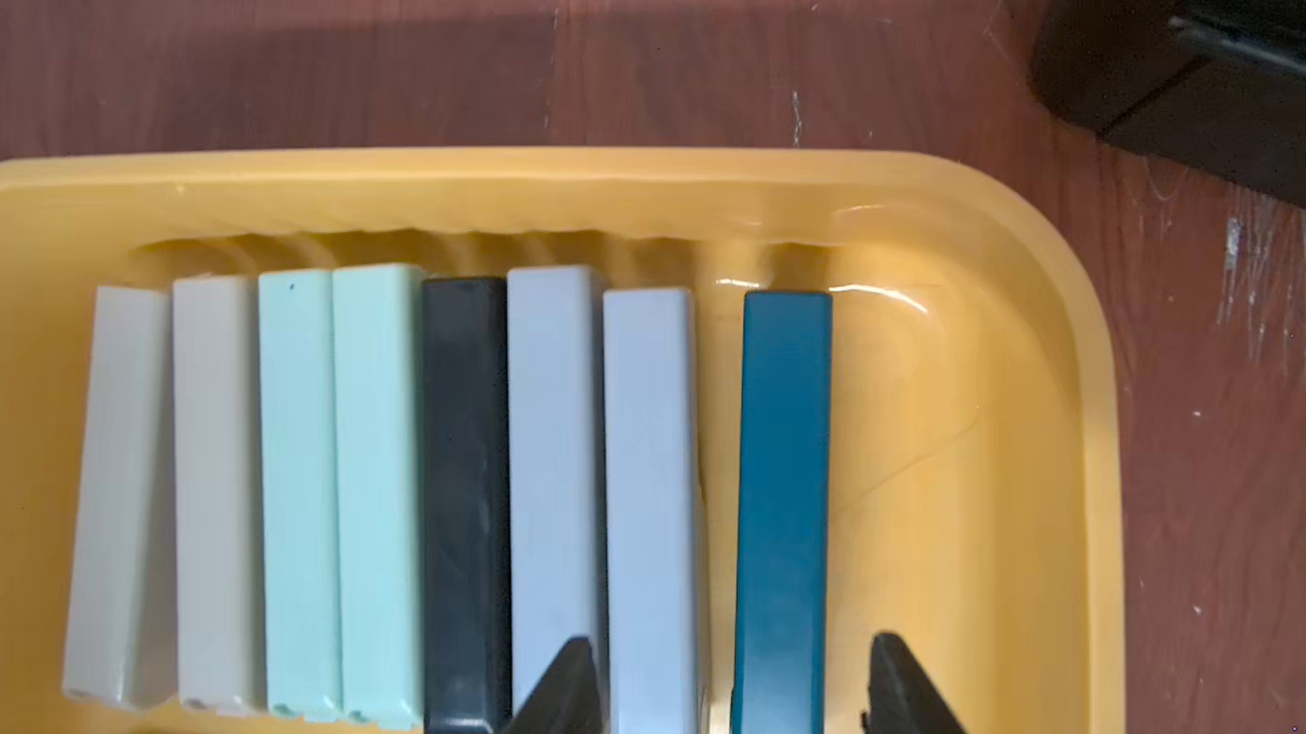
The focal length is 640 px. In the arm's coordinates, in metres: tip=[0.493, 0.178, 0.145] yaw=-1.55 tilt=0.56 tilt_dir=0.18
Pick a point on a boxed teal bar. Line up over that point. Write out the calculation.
Boxed teal bar: pixel (784, 533)
Going straight down, the gripper lands at: (778, 527)
Offset right in the image ≈ 0.002 m
Offset up in the image ≈ -0.002 m
Image right, in the arm's axes = (cos(yaw), sin(yaw)) = (cos(-1.55), sin(-1.55)) = (0.021, -1.000)
Image up, in the arm's axes = (-sin(yaw), cos(yaw)) = (1.000, 0.021)
Move = offset right × image right + offset up × image up = 0.002 × (0.021, -1.000) + (-0.002) × (1.000, 0.021) = (-0.002, -0.002) m
Goal = tip + move = (0.493, 0.178) + (-0.002, -0.002) = (0.491, 0.176) m
Distance to move = √((-0.002)² + (-0.002)²) = 0.003 m
Lined up before the move (within 0.02 m)? 0.003 < 0.02, so yes
